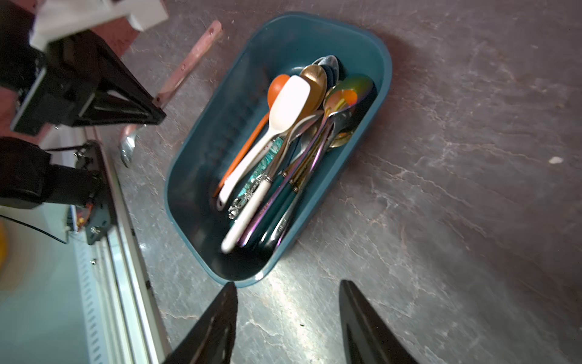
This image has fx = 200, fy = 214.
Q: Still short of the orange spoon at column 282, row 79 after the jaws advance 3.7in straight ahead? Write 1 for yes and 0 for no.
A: 1
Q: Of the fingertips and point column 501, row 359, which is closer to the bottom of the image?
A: Point column 501, row 359 is nearer the bottom of the image than the fingertips.
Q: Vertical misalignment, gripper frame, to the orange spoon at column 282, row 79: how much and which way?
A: Approximately 3.0in up.
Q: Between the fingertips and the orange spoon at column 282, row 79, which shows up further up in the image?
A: The orange spoon at column 282, row 79 is further up in the image.
